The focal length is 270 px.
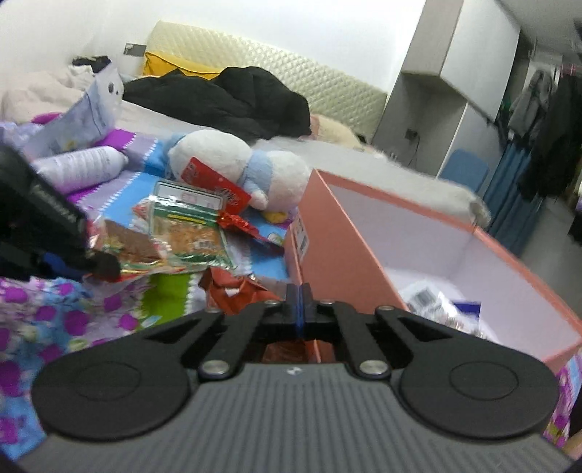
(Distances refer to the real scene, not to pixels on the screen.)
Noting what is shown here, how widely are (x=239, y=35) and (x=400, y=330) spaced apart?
2.057 metres

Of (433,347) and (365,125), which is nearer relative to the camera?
(433,347)

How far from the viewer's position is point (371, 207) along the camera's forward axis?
37.8 cm

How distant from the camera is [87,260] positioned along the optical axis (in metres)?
0.131

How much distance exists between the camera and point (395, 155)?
7.095 ft

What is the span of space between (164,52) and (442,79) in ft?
6.290

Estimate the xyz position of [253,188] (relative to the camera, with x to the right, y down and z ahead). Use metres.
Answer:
(-0.061, -0.054, 0.395)

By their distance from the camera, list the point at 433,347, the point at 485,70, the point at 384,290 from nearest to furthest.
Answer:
the point at 433,347
the point at 384,290
the point at 485,70

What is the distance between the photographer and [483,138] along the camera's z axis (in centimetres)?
176.7

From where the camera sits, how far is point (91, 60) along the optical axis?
1117 millimetres

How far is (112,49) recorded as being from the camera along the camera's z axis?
134.0 centimetres

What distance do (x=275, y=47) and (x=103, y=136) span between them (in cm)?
165.8

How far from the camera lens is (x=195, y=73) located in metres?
1.429

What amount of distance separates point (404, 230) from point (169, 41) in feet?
6.227

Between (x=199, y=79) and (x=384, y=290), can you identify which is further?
(x=199, y=79)

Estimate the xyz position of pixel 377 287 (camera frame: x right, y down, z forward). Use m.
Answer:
(0.046, 0.035, 0.144)

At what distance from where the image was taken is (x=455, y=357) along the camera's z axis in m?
0.054

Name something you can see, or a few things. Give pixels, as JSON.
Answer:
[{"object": "headboard", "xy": [273, 69]}]
